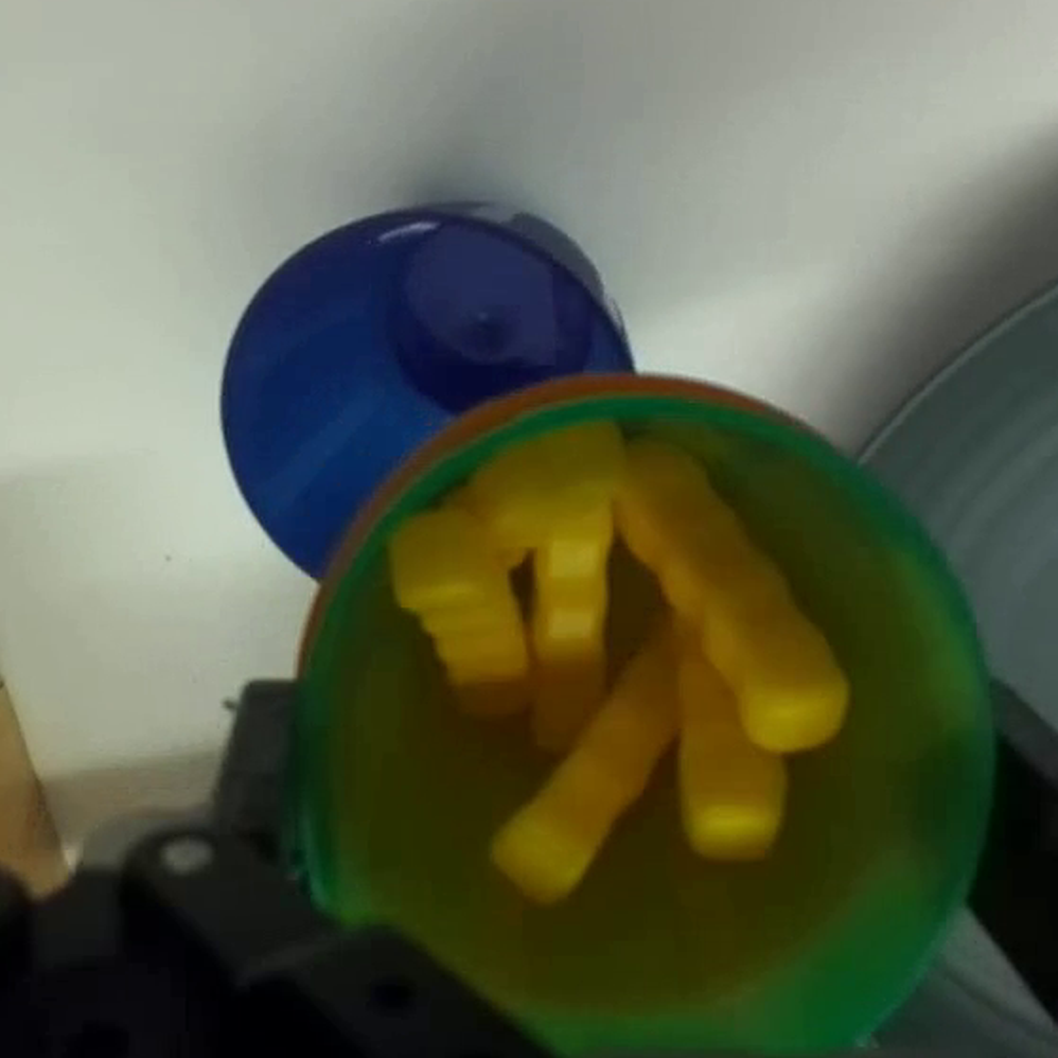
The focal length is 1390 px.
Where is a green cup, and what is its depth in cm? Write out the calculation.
Location: (697, 956)
Edge pixels: (347, 538), (960, 906)
Apparent size = √((960 − 347)² + (906 − 538)²) = 715 px
Physical size ≈ 8.0 cm
Distance from the camera = focal length × physical size / apparent size = 1390 × 8.0 / 715 = 15.6 cm
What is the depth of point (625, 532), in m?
0.19
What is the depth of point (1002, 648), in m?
0.32
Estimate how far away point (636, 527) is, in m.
0.19
